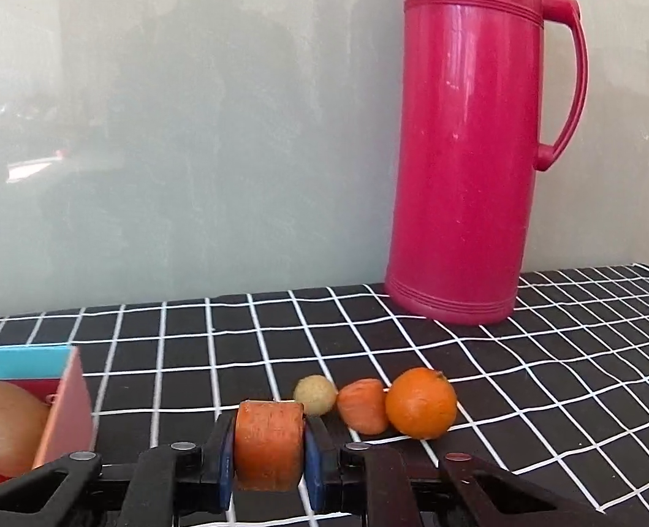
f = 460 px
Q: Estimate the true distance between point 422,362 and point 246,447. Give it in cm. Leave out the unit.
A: 24.6
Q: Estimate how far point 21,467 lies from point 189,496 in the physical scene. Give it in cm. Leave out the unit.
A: 16.3
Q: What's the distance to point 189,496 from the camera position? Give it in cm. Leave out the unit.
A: 8.5
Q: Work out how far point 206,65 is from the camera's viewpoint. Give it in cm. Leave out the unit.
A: 38.7
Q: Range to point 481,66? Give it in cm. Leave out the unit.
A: 33.6
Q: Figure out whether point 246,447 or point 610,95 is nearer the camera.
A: point 246,447
